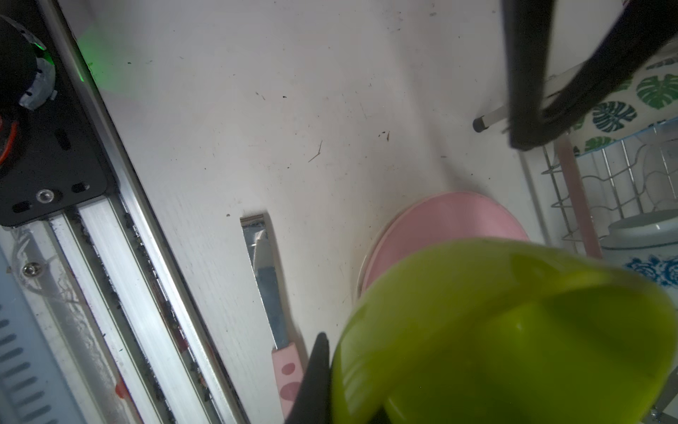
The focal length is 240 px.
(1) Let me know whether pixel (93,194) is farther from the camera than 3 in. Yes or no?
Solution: Yes.
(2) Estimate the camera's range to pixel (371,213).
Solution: Close to 9.8 in.
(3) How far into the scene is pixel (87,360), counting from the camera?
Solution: I'd say 7.1 in.
